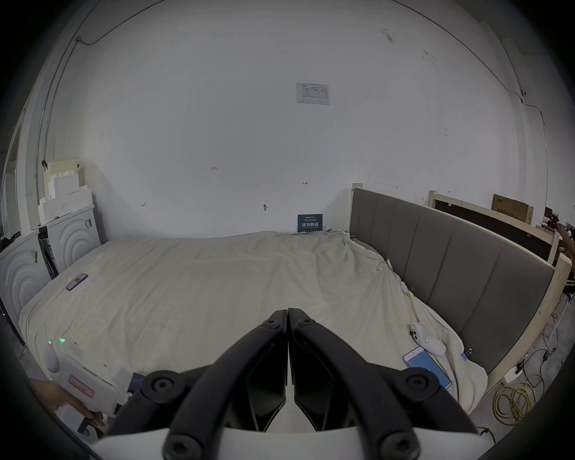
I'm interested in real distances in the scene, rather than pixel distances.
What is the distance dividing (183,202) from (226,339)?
1062 mm

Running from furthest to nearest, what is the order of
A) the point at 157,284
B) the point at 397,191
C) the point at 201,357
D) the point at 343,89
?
the point at 397,191 > the point at 343,89 > the point at 157,284 > the point at 201,357

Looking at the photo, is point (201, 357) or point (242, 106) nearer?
point (201, 357)

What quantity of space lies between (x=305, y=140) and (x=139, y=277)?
123.2 cm

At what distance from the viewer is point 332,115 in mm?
1045

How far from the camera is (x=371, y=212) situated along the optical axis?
869 mm

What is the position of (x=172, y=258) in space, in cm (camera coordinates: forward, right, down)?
(83.5, -62.5, 15.2)

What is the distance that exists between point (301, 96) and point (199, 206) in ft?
3.388

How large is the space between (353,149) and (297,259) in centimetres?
87.0

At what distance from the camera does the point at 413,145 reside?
1.123 meters

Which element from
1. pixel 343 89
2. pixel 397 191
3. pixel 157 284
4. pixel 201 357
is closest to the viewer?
pixel 201 357

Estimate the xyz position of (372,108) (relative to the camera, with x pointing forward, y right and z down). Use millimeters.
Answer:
(1032, 622, -899)

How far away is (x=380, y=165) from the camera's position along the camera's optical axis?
3.835 feet

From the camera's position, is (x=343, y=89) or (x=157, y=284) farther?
(x=343, y=89)

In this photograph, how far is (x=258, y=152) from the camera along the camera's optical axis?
1.095 metres

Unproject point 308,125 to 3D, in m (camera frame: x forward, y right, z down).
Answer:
(1.059, 0.139, -0.697)

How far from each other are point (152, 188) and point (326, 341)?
1505 millimetres

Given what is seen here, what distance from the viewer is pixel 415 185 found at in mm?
1230

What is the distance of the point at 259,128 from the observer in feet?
3.427

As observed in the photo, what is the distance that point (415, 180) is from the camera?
121.6cm

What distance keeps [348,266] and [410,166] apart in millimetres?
1106

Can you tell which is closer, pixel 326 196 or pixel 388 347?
pixel 388 347

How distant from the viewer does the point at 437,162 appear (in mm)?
1170
